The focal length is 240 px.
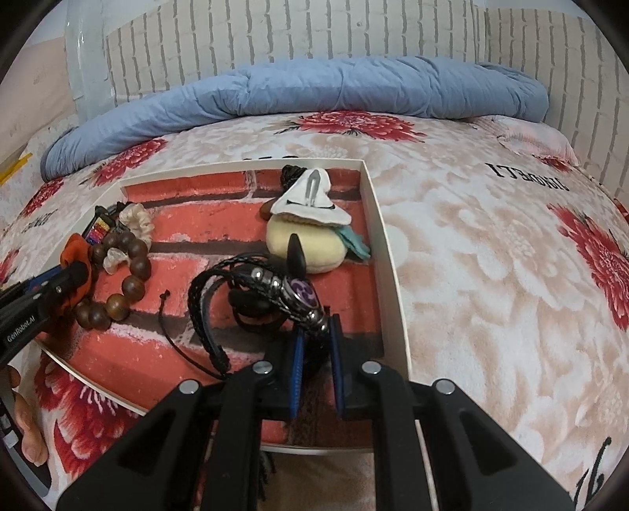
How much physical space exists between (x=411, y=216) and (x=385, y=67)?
23.68 inches

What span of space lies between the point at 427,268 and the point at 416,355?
6.7 centimetres

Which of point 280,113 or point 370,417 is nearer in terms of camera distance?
point 370,417

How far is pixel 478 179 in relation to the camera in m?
0.27

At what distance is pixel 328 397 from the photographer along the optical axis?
108mm

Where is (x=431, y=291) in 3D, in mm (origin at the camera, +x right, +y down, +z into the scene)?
(77, 22, 147)

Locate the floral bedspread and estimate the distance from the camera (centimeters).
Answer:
(491, 256), 16.4 centimeters

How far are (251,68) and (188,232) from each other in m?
0.64

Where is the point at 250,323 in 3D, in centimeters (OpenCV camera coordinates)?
(-3.9, 3.9, 13.7)

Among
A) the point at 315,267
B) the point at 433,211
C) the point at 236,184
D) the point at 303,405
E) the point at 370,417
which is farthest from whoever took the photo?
the point at 236,184

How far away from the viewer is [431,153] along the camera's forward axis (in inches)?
12.65

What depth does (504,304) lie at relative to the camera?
131 mm

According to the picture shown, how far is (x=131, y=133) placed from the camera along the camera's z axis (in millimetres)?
495

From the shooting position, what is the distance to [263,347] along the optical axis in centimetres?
12.9

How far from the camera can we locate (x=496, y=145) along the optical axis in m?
0.42

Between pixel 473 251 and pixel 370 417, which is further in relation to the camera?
pixel 473 251

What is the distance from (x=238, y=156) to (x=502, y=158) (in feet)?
1.64

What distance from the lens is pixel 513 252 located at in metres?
0.17

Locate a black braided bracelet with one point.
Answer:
(275,283)
